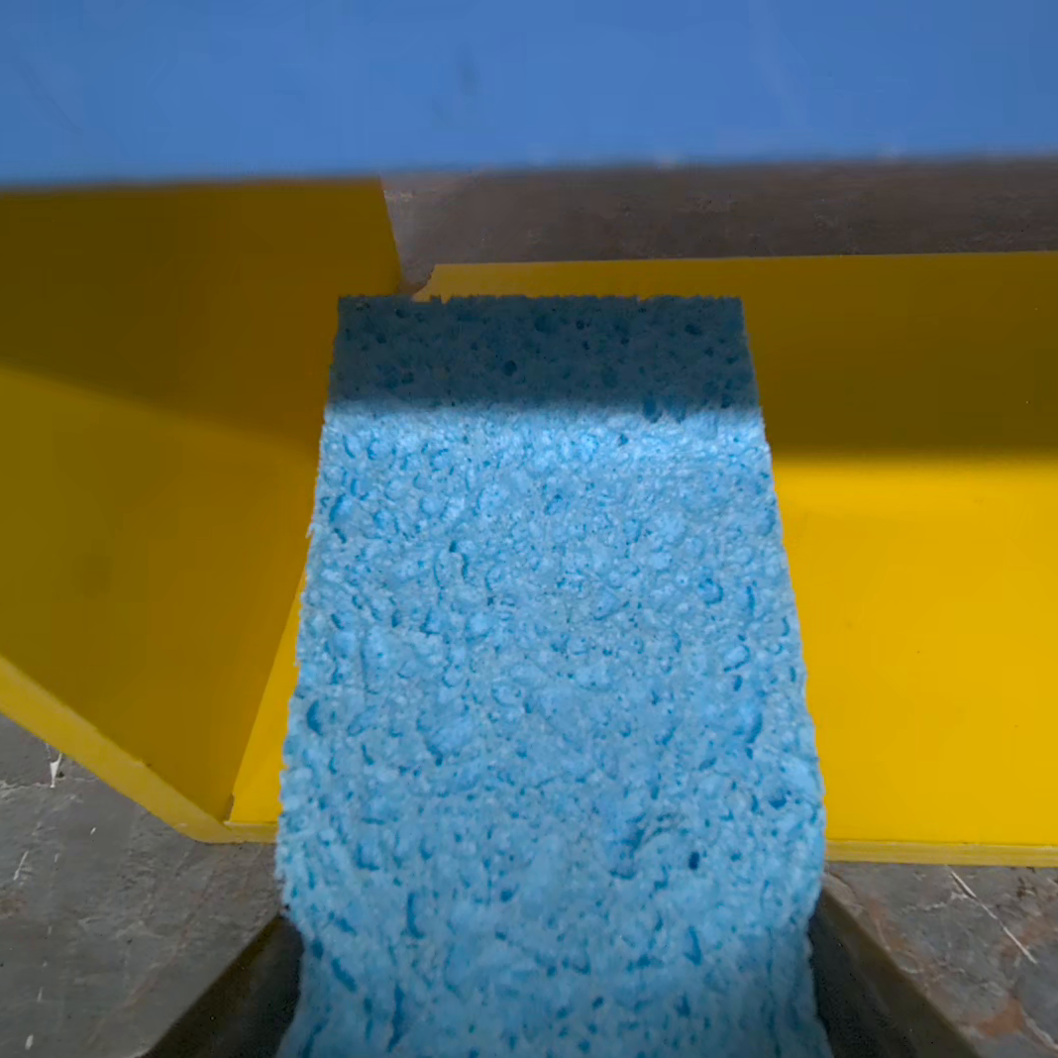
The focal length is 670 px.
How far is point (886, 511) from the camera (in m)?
0.180
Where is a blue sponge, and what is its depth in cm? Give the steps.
Location: (549, 860)
Edge pixels: (288, 737), (807, 709)
Size in pixels = √((807 - 288)² + (737 - 709)²) = 520 px
Real size ≈ 7.1 cm
Depth = focal length · real size / size in pixels = 670 · 7.1 / 520 = 9.1 cm
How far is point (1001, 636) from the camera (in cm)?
15.7
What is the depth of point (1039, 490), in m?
0.181
